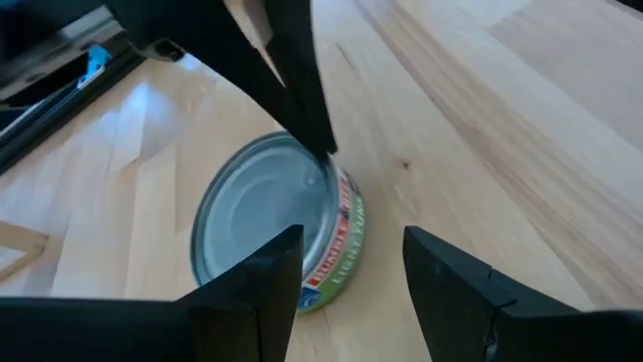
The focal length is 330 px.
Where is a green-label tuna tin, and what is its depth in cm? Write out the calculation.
Location: (275, 190)
Edges: (204, 197), (362, 241)
Apparent size = √((362 - 204)² + (241 - 197)²) = 164 px
Real size ≈ 8.2 cm
Depth = focal length · real size / apparent size = 330 · 8.2 / 164 = 16.5 cm
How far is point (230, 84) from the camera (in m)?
0.28
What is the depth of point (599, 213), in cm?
11.6
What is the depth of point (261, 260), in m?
0.08
